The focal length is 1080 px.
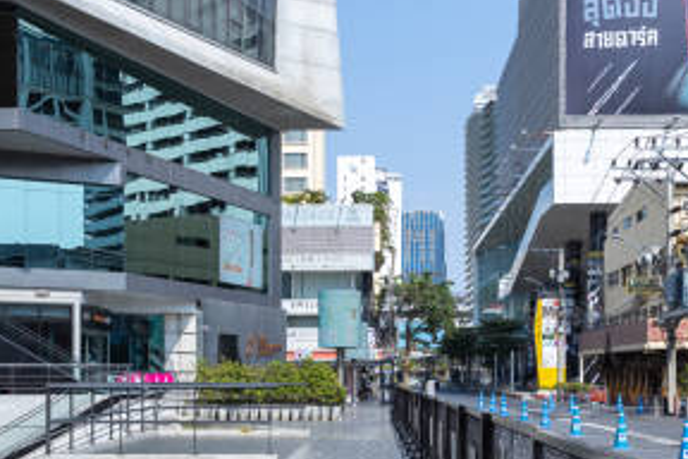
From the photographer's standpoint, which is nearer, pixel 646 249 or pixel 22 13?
pixel 22 13

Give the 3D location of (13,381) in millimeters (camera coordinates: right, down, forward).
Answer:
(-8209, 3760, 26633)

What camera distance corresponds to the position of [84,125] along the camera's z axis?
32.2 meters

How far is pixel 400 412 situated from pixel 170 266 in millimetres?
11222

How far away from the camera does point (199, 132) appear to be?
39081 millimetres

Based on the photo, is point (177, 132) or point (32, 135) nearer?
point (32, 135)

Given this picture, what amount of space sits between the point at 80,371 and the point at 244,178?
15.3 m

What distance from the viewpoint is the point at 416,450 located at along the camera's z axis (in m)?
18.7

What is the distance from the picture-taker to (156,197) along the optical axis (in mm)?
36030

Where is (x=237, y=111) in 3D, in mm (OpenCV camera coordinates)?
(-4110, -4557, 41617)

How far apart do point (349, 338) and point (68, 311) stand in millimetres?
15381

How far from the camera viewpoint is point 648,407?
5324 centimetres

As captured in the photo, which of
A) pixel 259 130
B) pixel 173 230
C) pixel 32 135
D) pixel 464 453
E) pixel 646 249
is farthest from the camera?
pixel 646 249

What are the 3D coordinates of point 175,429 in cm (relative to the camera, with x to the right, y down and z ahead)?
(-360, 425, 2304)

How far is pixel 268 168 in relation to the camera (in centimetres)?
4471

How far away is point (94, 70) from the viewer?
32880 millimetres

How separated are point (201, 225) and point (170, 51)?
293 inches

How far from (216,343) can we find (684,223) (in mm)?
38132

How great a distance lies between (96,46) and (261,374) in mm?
11197

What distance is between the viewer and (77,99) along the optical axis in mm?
32032

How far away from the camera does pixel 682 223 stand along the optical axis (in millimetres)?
67963

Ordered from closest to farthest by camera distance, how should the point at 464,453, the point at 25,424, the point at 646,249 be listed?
the point at 464,453 → the point at 25,424 → the point at 646,249

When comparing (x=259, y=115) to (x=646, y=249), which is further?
(x=646, y=249)
